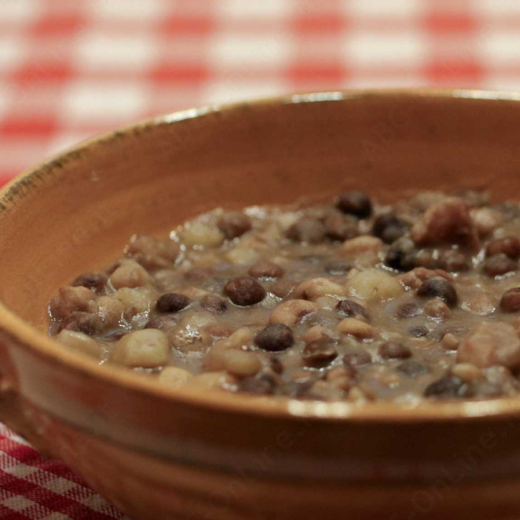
Quick question, how long is the chickpea near column 142, row 349?
0.5 inches
Checking: how far is the bean soup near column 402, row 303 from my camera right now?
14.6 inches
Is the chickpea near column 142, row 349 or the glazed brown rim near column 424, row 409 the nearer one?
The glazed brown rim
